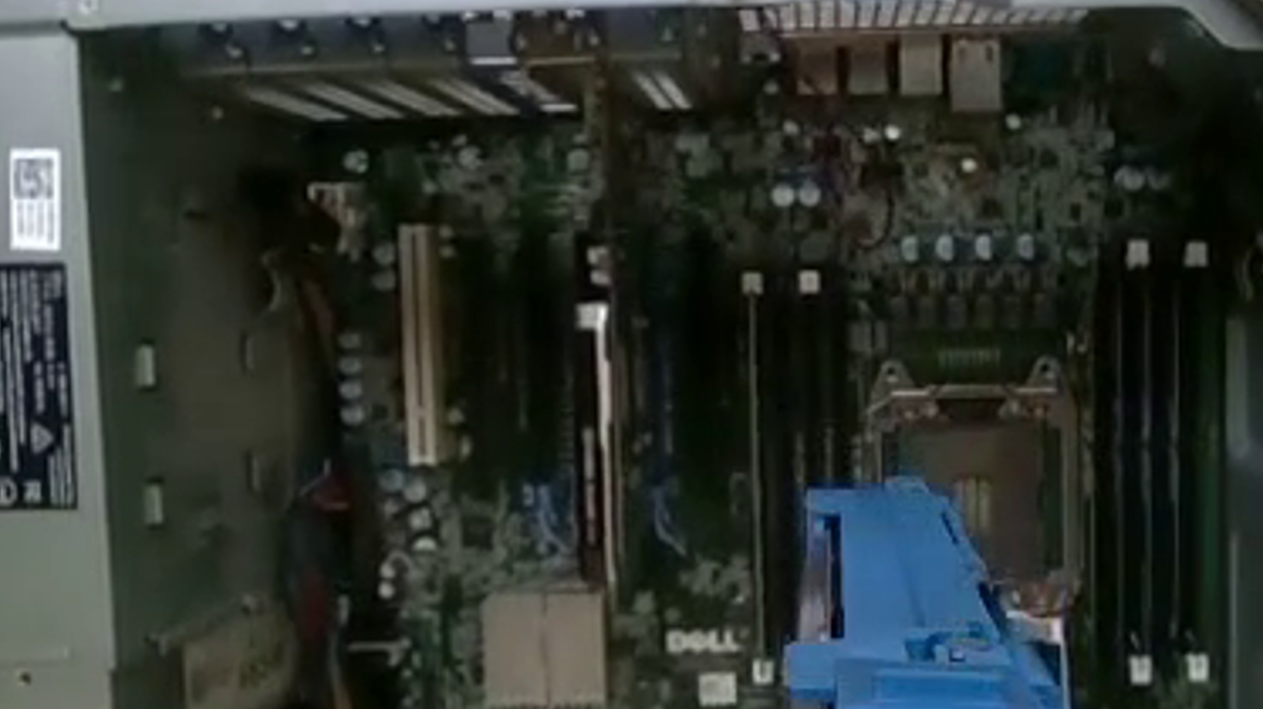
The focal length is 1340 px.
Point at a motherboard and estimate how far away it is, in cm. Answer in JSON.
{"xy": [883, 339], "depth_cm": 49.2}
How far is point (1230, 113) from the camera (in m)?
0.45
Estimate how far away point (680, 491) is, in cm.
49.5
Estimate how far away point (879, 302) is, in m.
0.49
